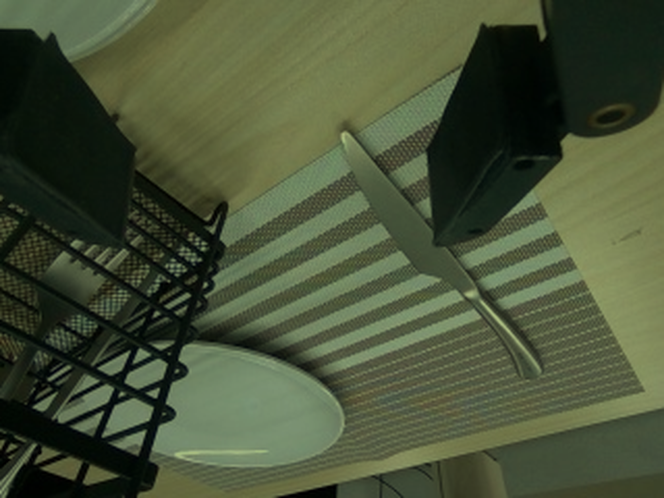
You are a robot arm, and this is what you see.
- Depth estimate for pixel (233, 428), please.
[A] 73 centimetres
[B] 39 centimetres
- [B] 39 centimetres
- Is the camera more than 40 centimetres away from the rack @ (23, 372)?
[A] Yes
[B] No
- [B] No
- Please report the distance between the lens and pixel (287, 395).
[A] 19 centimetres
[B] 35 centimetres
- [B] 35 centimetres
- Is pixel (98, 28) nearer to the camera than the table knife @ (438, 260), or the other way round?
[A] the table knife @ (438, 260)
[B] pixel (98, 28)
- [B] pixel (98, 28)
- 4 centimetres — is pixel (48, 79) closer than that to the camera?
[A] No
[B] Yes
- [A] No
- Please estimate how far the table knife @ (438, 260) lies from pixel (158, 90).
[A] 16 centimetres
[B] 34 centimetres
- [A] 16 centimetres
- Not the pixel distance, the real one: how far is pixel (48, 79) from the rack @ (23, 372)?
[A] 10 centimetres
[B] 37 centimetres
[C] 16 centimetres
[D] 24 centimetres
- [C] 16 centimetres
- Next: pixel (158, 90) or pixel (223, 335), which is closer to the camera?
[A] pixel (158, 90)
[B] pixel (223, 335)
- [A] pixel (158, 90)
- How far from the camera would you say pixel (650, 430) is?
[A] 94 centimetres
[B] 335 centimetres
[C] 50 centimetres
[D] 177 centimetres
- [D] 177 centimetres
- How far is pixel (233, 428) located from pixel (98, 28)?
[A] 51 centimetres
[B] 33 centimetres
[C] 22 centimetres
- [B] 33 centimetres
